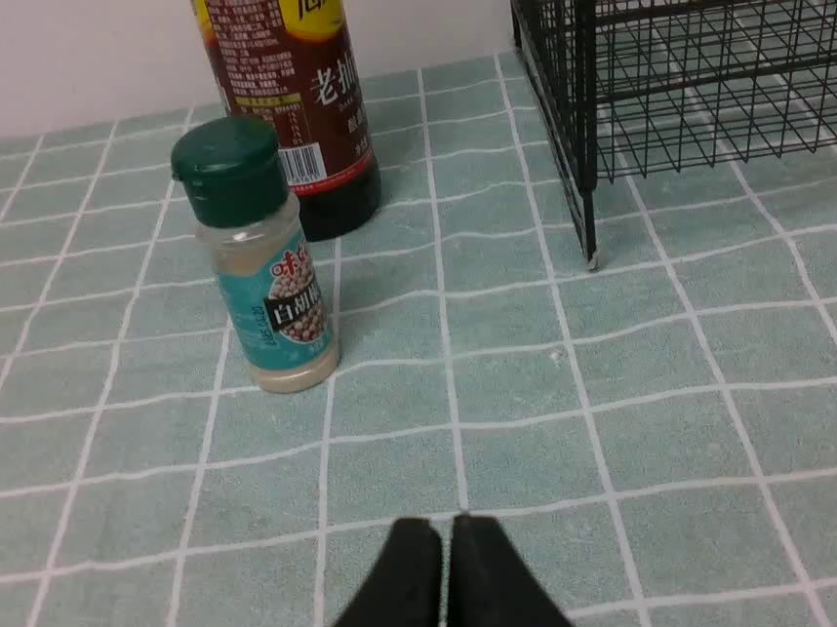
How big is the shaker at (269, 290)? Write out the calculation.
True size ≈ 10.6 cm
Edge pixels: (212, 120), (302, 389)
Apparent size = √((302 − 212)² + (389 − 120)²) = 284 px
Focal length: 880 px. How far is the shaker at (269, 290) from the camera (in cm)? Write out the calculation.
Depth = focal length × true size ÷ apparent size = 880 × 10.6 ÷ 284 = 32.8 cm
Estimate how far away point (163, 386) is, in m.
0.363
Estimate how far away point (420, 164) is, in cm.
46.7
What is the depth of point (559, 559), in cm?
27.5
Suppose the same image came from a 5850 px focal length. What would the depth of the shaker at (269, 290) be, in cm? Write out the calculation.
Depth = focal length × true size ÷ apparent size = 5850 × 10.6 ÷ 284 = 218.3 cm
